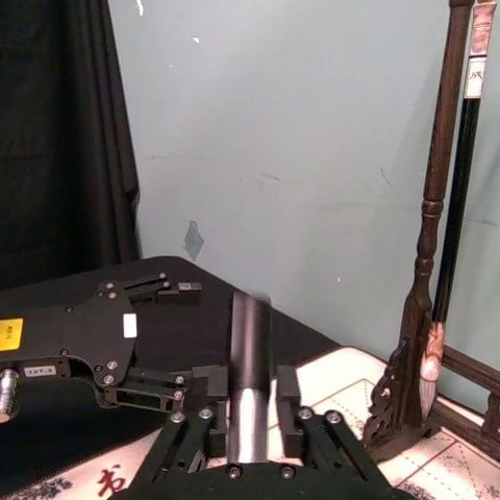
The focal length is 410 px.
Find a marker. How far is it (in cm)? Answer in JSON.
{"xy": [250, 364], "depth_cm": 16.2}
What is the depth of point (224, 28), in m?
0.554
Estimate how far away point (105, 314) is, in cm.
28.2
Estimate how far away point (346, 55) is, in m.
0.415
